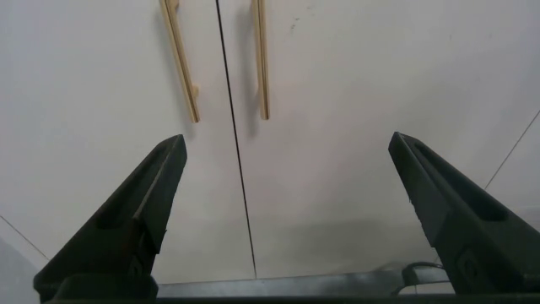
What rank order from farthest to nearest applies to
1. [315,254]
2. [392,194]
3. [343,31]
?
[315,254] > [392,194] > [343,31]

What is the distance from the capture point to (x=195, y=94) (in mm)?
308

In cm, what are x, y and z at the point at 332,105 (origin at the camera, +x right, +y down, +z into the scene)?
(7.7, -6.0, 33.3)

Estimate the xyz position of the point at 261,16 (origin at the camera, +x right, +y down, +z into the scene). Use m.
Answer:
(-0.007, -0.124, 0.244)

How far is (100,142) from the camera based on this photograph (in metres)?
0.344

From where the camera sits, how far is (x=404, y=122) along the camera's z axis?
14.12 inches

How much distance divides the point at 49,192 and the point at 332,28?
44.0 cm

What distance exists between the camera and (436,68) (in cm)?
30.8

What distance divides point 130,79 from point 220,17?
0.389ft

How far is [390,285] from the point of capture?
715mm

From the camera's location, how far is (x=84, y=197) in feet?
1.347

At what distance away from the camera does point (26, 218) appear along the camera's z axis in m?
0.430

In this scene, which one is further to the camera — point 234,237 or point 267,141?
point 234,237

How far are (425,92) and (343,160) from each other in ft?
0.446

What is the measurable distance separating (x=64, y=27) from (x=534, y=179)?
69.6cm

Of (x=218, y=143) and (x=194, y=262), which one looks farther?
(x=194, y=262)

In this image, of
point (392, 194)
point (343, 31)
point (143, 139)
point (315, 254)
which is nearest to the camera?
point (343, 31)

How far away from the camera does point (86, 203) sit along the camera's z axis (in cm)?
42.0

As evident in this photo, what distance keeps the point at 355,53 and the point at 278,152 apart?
15.8cm

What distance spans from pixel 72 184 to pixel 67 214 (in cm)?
7.8

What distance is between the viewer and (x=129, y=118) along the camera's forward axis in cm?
32.5

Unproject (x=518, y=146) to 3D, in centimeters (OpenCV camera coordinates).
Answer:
(37.2, -1.4, 40.7)
